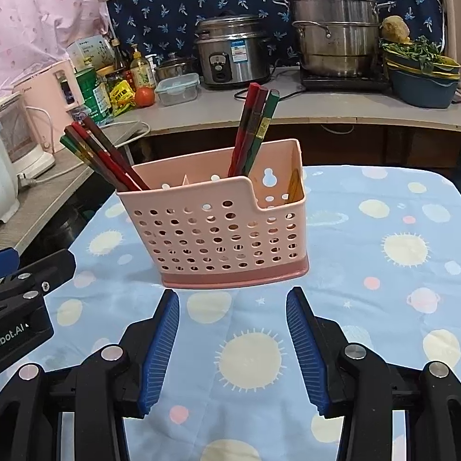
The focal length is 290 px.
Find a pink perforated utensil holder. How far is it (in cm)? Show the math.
Pixel: (211, 230)
Edges: (138, 232), (304, 207)
Size in the image = sqrt((304 - 138)^2 + (232 - 207)^2) = 168 px
True size ≈ 17.6 cm
Depth = focal length * true size / size in the image = 290 * 17.6 / 168 = 30.4 cm
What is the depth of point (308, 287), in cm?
31.7
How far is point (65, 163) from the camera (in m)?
0.615
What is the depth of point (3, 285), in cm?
9.4
